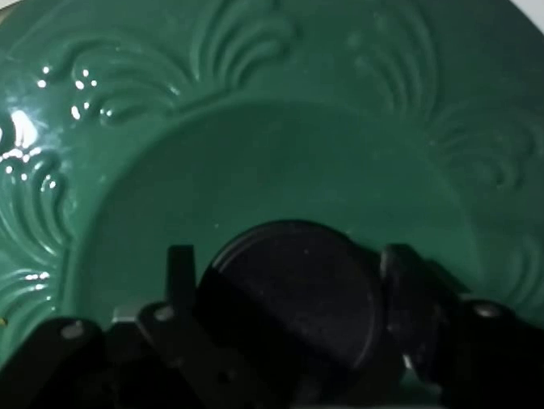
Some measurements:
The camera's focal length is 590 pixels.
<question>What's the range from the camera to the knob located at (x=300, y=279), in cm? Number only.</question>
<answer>15.8</answer>
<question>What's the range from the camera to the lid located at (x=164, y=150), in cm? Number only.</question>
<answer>16.3</answer>
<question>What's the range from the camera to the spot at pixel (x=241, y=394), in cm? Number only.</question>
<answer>9.2</answer>
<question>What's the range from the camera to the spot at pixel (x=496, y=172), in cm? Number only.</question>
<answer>17.7</answer>
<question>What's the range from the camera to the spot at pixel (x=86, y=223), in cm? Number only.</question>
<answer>16.0</answer>
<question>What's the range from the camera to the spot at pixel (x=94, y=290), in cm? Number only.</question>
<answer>16.2</answer>
